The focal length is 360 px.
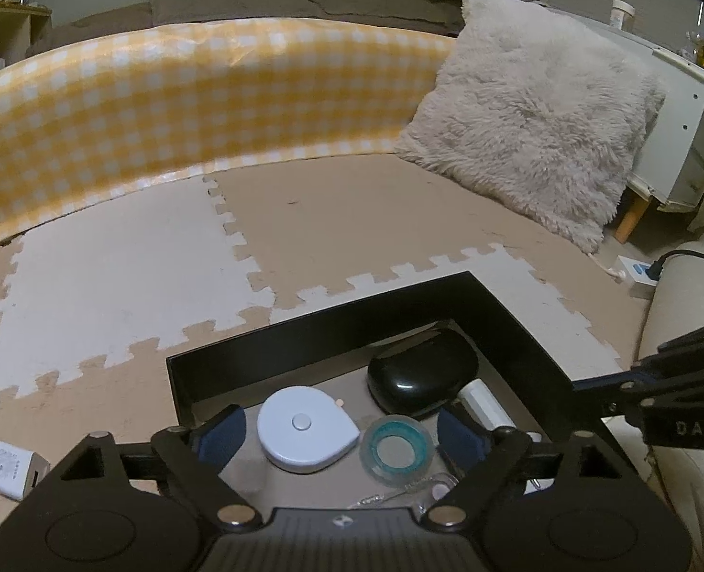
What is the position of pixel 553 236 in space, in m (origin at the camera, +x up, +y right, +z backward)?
(0.079, 0.291, -0.456)

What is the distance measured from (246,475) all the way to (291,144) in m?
0.47

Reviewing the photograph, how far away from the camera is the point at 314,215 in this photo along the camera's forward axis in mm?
401

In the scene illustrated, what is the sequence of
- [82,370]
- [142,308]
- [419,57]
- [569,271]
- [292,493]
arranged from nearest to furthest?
[292,493]
[82,370]
[142,308]
[569,271]
[419,57]

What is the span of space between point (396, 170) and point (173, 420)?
0.47 meters

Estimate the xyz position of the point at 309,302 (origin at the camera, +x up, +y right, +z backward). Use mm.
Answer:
(-13, -35, -295)

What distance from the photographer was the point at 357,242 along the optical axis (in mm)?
368

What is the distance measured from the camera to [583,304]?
35.0 centimetres

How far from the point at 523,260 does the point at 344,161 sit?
303 mm

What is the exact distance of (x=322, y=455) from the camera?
17.8cm

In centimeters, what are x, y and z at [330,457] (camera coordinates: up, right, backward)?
(-9.3, -1.1, -17.8)

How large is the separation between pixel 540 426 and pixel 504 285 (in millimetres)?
180

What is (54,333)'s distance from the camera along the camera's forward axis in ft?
0.76

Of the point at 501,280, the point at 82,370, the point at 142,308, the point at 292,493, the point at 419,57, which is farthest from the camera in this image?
the point at 419,57

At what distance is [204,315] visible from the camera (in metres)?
0.27

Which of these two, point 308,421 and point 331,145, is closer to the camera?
point 308,421

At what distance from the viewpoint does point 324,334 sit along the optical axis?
0.21m

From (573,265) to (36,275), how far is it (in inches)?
25.79

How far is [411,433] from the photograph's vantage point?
203 mm

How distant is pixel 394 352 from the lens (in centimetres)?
22.9

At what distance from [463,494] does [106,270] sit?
363 millimetres

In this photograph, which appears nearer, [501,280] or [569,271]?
[501,280]

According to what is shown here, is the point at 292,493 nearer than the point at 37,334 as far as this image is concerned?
Yes
